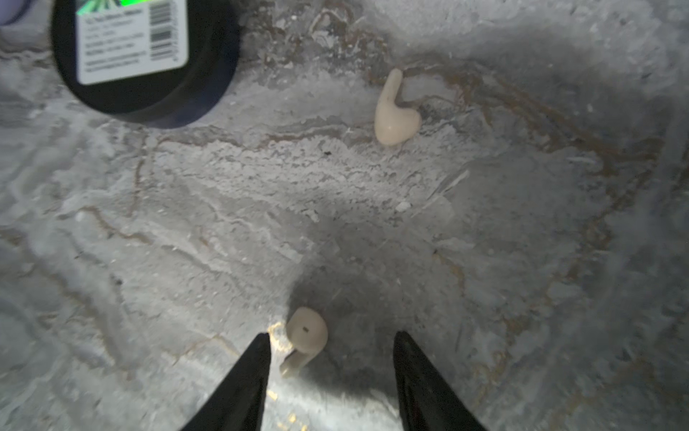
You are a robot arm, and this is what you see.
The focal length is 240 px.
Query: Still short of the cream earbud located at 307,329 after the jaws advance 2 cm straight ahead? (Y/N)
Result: N
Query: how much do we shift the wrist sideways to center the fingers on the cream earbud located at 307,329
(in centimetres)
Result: 1.2 cm to the left to line up with the cream earbud located at 307,329.
